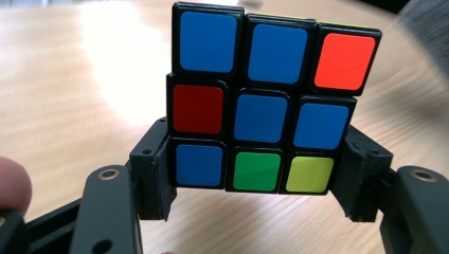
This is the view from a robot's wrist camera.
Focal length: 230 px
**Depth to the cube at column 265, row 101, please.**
Somewhere near 74 millimeters.

